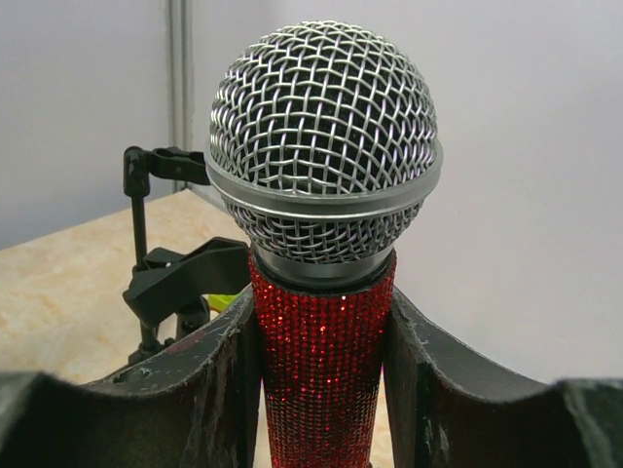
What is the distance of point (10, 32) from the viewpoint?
1.868 ft

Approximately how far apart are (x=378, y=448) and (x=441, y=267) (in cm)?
25.4

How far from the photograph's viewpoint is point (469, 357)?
84mm

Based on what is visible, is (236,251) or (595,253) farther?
(595,253)

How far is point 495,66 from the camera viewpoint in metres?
0.456

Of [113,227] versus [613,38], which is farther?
[113,227]

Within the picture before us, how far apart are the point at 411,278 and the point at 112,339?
410mm

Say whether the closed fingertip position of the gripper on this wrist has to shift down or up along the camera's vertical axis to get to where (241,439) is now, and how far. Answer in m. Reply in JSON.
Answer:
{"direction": "down", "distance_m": 0.027}

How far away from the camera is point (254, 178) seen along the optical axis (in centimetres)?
8.2

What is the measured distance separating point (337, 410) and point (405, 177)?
0.246 ft

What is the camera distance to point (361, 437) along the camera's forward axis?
136 mm

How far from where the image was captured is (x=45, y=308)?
554 millimetres

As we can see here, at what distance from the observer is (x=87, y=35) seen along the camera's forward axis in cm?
63.9

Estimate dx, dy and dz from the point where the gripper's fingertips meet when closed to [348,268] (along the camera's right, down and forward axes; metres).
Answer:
(0.003, -0.014, -0.053)

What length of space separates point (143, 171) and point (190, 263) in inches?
4.97

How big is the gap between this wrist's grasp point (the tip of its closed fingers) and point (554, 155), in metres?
0.413

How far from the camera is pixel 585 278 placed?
0.468m

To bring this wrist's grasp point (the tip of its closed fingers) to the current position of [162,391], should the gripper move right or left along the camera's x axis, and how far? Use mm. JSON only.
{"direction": "left", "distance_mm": 26}

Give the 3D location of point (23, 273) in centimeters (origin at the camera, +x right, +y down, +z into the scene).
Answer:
(-39.7, 5.5, 60.1)

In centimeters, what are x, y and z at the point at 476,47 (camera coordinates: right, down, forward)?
(18.6, -21.0, 46.2)

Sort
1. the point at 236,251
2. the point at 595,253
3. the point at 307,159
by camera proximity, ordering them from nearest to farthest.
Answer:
the point at 307,159 → the point at 236,251 → the point at 595,253

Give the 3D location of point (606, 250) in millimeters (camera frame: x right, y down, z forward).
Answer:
(328, 18, 444)

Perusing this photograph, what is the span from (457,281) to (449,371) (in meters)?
0.533

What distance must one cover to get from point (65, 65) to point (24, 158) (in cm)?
15.0

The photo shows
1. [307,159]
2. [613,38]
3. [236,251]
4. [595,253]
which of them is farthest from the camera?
[595,253]

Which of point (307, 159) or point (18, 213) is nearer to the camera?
point (307, 159)

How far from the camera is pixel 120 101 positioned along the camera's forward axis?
2.372 ft
